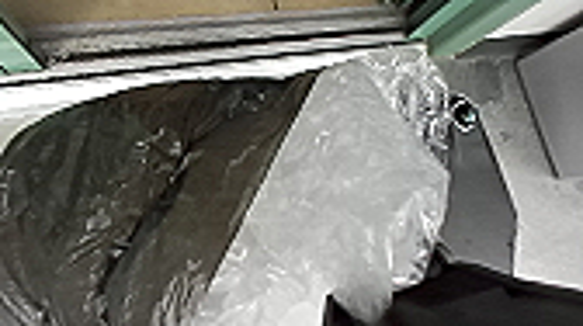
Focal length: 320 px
Q: So how far away from us is the point at [352, 275] in this picture?
A: 13.3 centimeters.
Q: Which is more close to camera, the metal door sill seen at [216, 43] or the point at [532, 164]?
A: The metal door sill seen at [216, 43].
Q: For the point at [71, 43] and the point at [525, 102], which is farther from the camera?
A: The point at [525, 102].
Q: Does the point at [407, 43] fall at a range of less than 200 centimeters from the camera?
A: Yes.
